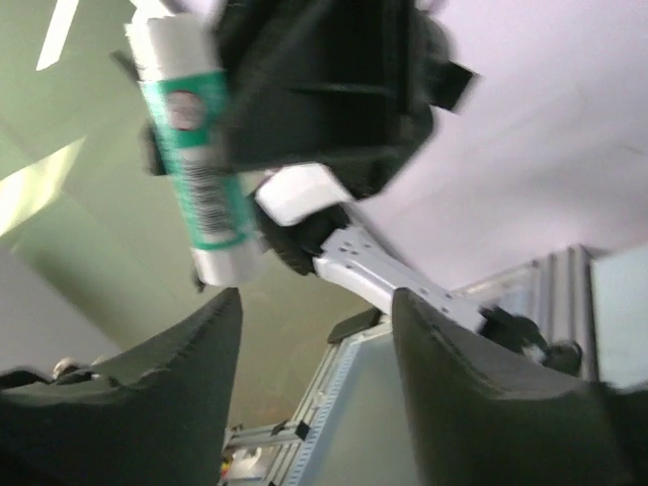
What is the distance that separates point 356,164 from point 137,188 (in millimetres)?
1116

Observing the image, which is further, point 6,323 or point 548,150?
point 6,323

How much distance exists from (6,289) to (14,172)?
521 millimetres

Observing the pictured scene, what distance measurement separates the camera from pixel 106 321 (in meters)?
1.845

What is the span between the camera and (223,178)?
11.8 centimetres

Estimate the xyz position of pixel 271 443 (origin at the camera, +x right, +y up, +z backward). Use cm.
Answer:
(-10.0, -38.7, -83.1)

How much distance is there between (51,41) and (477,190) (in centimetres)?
108.1

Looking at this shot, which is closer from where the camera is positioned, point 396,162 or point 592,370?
point 396,162

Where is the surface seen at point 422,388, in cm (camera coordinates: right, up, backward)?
(2.2, -3.3, -9.8)

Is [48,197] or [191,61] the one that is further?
[48,197]

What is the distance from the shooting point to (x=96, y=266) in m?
1.618

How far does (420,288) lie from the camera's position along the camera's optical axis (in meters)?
0.480

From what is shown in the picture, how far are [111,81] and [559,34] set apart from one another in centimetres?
98.4

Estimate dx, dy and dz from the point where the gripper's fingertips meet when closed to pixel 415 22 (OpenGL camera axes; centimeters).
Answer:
(4.0, 10.7, -2.6)

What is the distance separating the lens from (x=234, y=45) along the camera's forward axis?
0.445 feet

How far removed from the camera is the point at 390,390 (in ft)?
2.409

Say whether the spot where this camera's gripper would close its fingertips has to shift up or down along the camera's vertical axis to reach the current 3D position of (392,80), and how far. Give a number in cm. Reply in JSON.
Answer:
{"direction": "up", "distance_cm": 8.0}

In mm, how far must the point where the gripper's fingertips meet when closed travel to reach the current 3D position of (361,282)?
344

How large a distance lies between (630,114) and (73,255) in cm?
173.3

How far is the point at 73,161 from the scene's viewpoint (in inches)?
51.43

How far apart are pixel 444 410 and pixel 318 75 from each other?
121 millimetres

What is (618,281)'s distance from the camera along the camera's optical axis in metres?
0.570

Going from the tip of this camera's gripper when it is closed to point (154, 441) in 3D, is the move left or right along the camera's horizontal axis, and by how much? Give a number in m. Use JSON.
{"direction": "left", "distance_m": 0.022}

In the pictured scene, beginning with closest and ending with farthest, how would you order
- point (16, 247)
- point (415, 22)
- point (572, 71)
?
point (415, 22)
point (572, 71)
point (16, 247)

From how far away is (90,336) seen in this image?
1.811m

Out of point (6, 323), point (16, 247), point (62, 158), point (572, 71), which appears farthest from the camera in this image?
point (16, 247)

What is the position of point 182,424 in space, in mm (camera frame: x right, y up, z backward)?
(-25, -32, -77)
